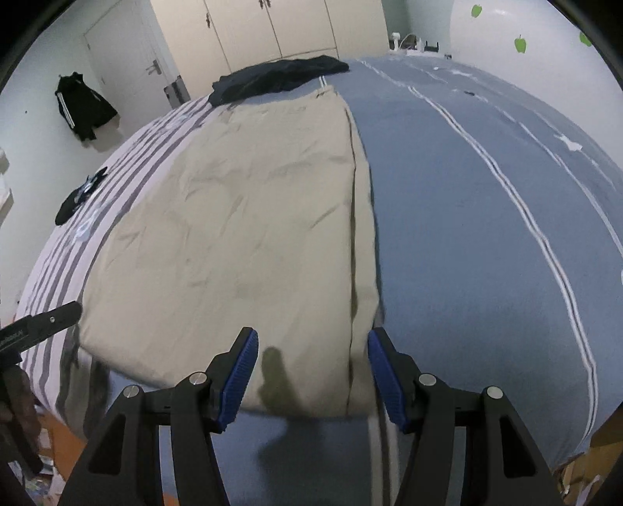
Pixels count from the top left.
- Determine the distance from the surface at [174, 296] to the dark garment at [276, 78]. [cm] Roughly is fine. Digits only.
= 70
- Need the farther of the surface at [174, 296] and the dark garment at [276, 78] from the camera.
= dark garment at [276, 78]
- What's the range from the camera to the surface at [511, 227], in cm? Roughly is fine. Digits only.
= 15
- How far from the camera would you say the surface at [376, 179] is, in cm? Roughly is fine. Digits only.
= 22
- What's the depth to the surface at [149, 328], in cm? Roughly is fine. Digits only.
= 16
